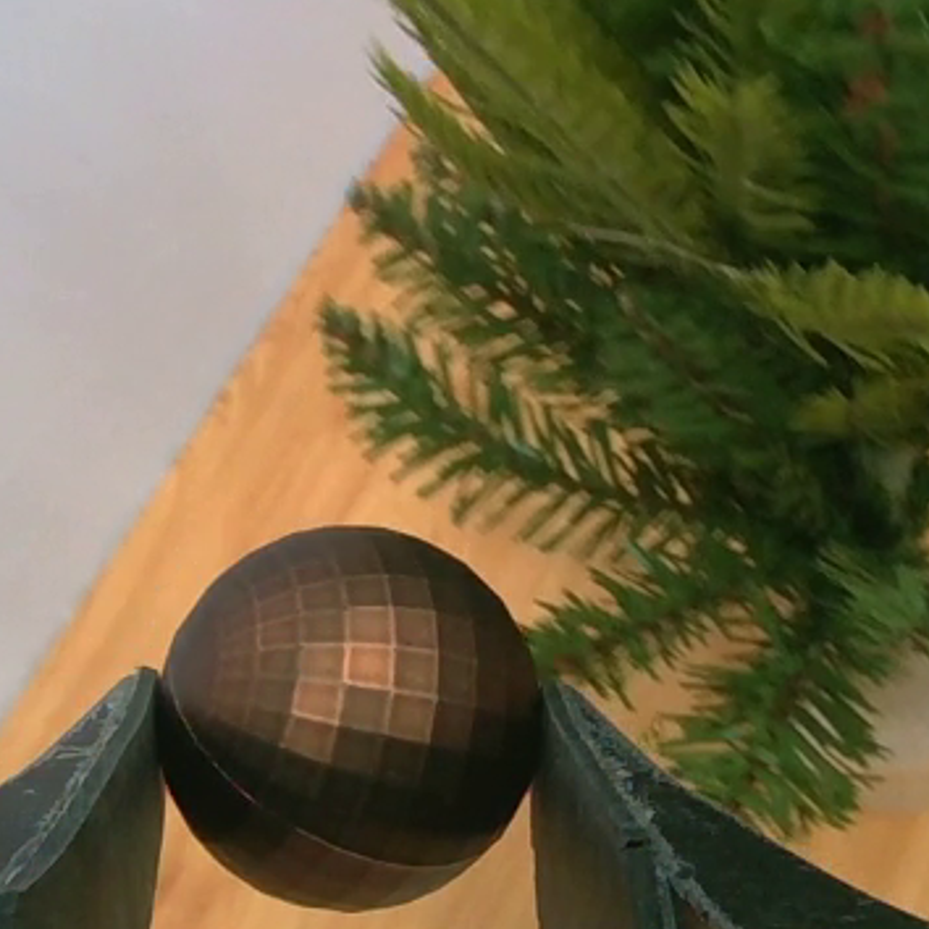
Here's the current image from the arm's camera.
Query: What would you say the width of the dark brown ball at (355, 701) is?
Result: 1.7 inches
